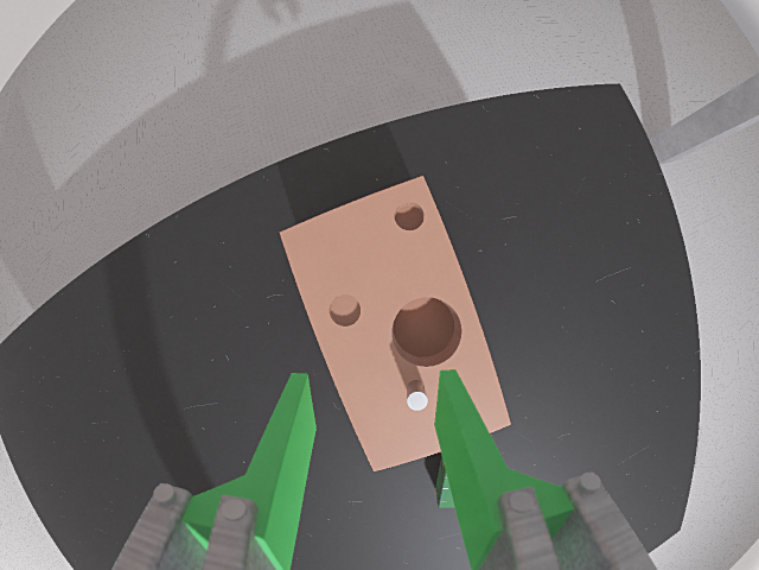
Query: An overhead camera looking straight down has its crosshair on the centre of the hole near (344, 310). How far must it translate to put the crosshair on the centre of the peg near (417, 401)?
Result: 68 millimeters.
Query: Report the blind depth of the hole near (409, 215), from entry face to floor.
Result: 11 millimeters.
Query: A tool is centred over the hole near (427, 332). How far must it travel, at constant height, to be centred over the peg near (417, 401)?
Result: 37 millimeters.
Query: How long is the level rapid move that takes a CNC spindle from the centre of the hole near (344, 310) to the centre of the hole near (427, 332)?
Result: 53 millimeters.
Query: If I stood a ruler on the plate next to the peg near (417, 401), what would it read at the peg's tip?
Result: 23 millimeters.
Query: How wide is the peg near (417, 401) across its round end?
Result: 12 millimeters.
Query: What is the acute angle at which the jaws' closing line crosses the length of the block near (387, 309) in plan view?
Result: 71 deg.
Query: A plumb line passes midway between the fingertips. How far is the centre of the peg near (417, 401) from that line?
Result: 35 millimeters.
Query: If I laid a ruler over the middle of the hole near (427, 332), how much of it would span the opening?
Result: 44 millimeters.
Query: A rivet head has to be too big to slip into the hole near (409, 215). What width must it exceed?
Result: 19 millimeters.
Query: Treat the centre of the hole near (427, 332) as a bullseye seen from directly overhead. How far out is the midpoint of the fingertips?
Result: 25 millimeters.
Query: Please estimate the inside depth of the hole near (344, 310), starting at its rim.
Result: 5 millimeters.
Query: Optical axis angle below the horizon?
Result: 86 deg.
